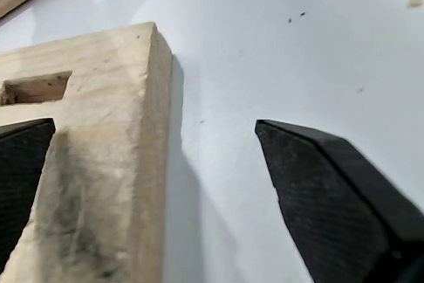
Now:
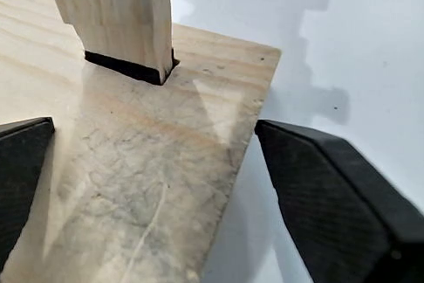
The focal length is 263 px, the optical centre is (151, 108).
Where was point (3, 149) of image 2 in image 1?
on the gripper
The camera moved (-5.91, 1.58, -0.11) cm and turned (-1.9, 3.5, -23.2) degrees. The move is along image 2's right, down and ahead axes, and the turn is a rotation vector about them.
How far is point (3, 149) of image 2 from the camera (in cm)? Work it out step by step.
Match in image 1: it moves with the camera, so can't triangulate
Estimated depth ~ 7.1 cm
